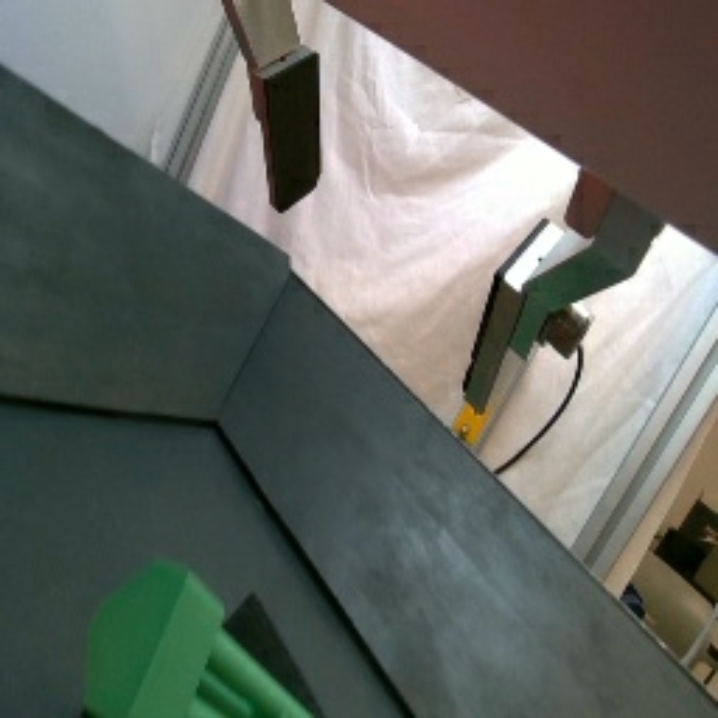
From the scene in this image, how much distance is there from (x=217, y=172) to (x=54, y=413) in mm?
659

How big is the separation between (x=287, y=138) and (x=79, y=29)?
932mm

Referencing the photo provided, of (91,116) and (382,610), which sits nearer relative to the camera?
(382,610)

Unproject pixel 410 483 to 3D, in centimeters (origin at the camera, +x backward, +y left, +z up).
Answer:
(-47.5, -6.5, -9.9)

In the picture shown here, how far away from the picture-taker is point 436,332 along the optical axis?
0.61 metres

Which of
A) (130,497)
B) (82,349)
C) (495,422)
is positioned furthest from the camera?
(495,422)

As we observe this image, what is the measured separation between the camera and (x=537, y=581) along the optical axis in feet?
1.39

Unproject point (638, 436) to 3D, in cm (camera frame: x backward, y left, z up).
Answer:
(-48.1, -31.8, -6.1)

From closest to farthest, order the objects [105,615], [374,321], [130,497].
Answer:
[105,615]
[130,497]
[374,321]

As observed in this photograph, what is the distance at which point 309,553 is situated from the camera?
1.414 ft

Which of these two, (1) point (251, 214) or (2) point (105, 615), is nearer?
(2) point (105, 615)

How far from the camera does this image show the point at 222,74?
938 millimetres

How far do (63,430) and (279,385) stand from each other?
0.779 ft

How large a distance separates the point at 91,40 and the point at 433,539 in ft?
3.01

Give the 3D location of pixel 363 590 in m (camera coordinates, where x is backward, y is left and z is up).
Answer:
(-0.413, -0.012, -0.161)

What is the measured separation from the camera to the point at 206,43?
96.5cm

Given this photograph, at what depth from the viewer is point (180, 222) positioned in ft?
1.63

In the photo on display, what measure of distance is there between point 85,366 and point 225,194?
586mm

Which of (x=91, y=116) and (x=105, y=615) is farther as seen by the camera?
(x=91, y=116)

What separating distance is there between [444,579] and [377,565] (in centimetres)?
6.5

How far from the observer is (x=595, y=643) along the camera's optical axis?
0.40m

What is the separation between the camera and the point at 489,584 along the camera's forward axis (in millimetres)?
419

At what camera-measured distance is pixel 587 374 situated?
53.5 centimetres
